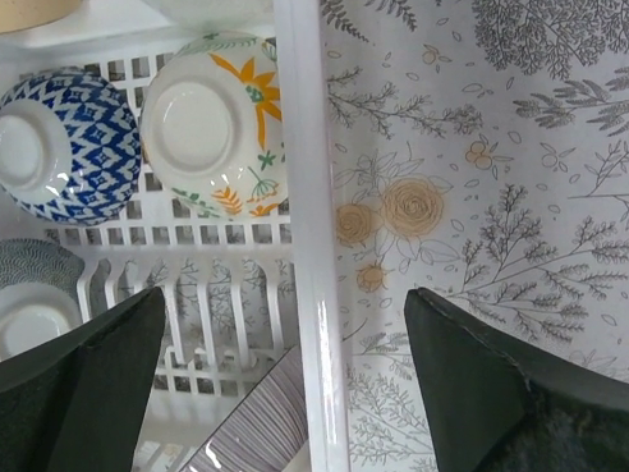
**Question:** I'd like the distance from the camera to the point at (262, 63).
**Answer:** 29.8 centimeters

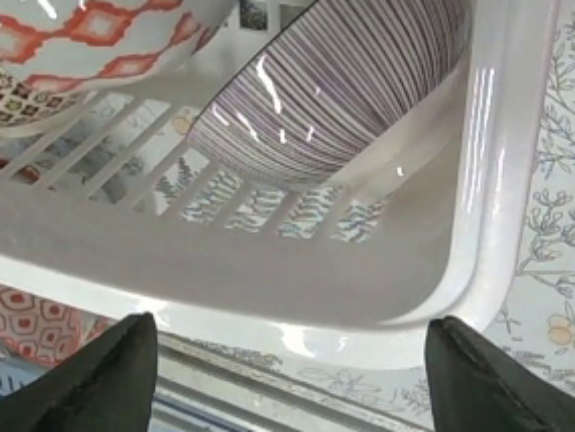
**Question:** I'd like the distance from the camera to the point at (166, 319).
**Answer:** 26.4 centimeters

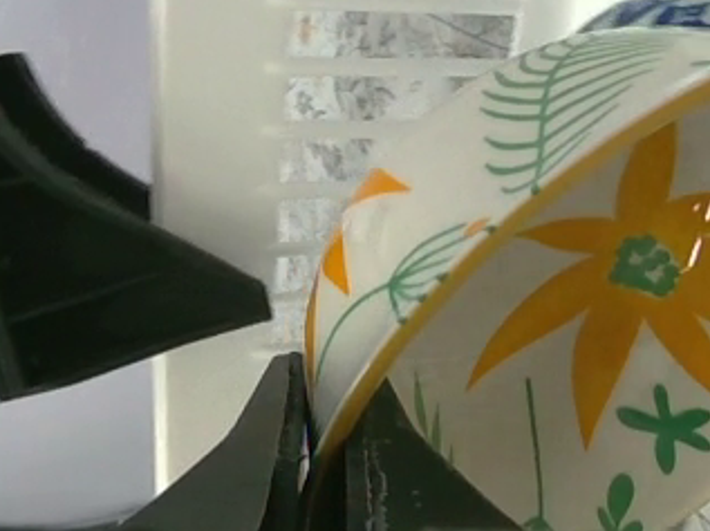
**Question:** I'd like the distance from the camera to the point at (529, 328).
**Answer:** 17.7 centimeters

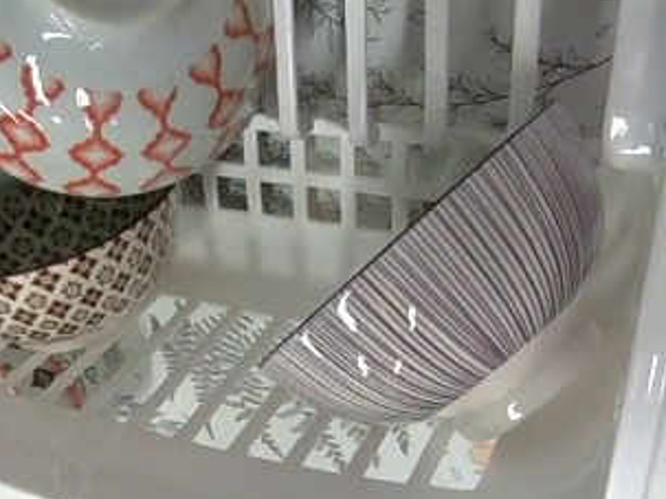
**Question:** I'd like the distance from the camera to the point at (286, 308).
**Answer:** 37.2 centimeters

